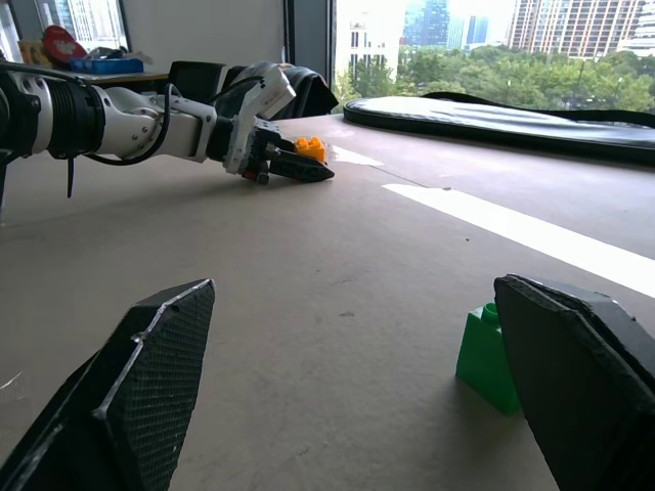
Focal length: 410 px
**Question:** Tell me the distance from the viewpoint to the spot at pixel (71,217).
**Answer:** I'd estimate 37.7cm.

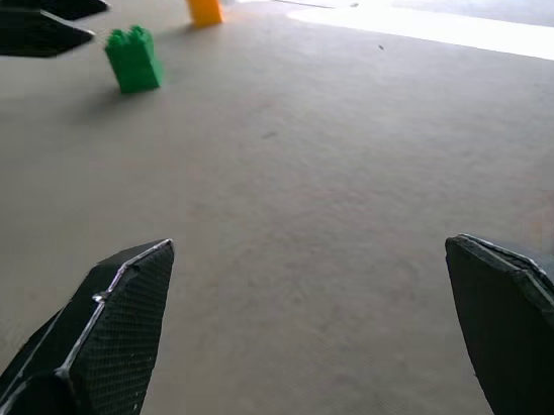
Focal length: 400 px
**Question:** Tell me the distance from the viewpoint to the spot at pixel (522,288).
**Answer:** I'd estimate 6.8cm.

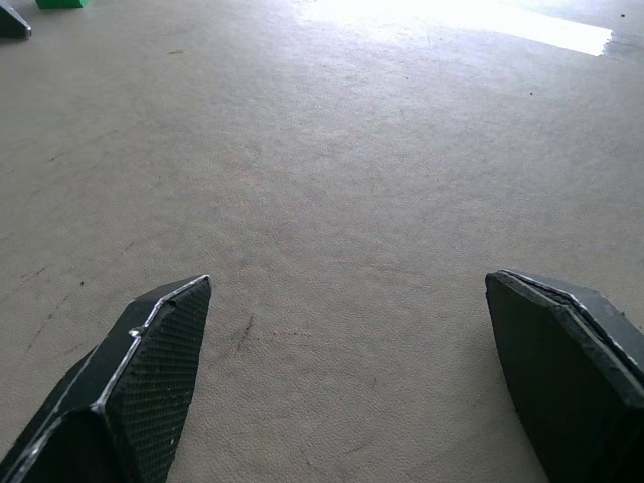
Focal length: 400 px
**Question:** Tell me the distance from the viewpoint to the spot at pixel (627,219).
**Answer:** I'd estimate 12.6cm.

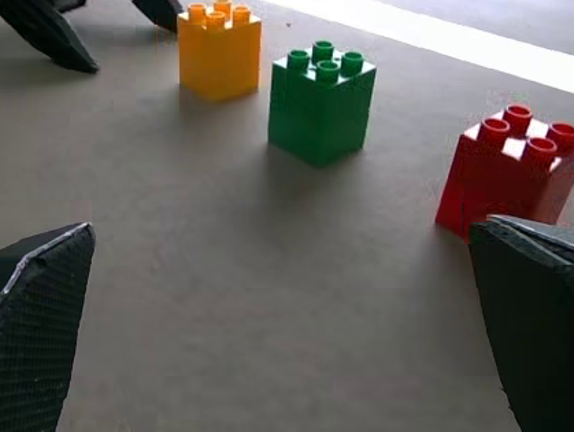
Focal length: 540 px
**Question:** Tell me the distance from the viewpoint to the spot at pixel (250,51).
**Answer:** I'd estimate 27.1cm.

